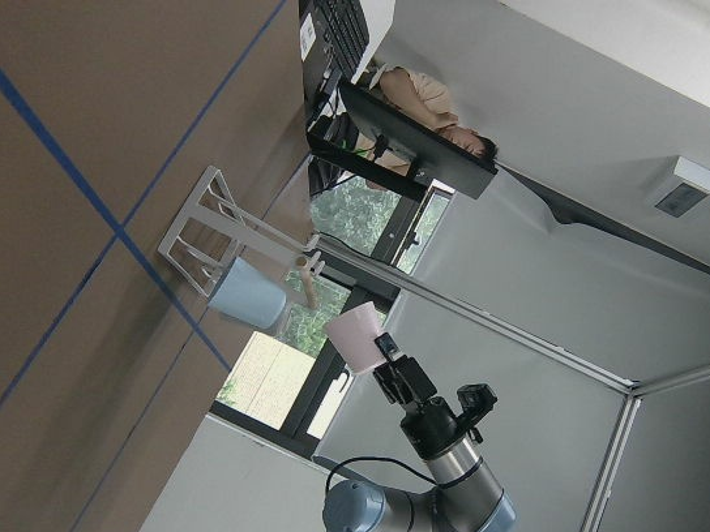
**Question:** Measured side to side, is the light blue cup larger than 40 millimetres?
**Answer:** Yes.

